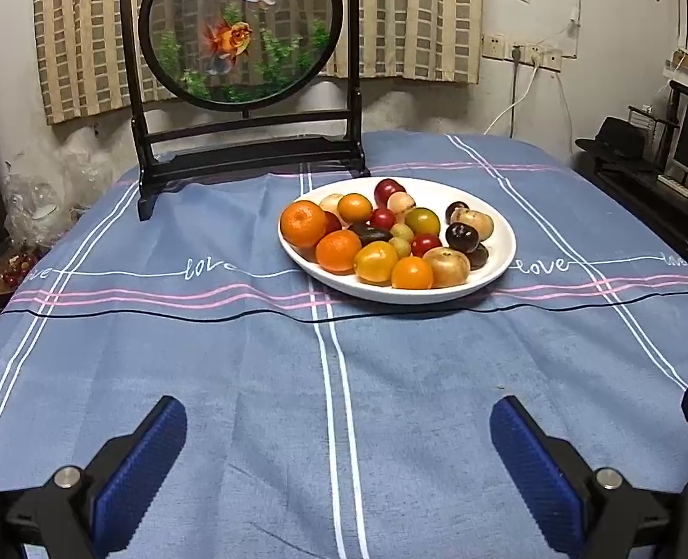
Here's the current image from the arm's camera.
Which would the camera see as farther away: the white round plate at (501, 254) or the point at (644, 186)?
The point at (644, 186)
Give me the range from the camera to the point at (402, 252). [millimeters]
368 mm
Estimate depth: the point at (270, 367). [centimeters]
28 cm
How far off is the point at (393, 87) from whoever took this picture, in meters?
1.13 m
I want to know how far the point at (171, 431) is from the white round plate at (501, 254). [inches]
14 in
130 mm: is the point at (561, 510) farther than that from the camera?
No
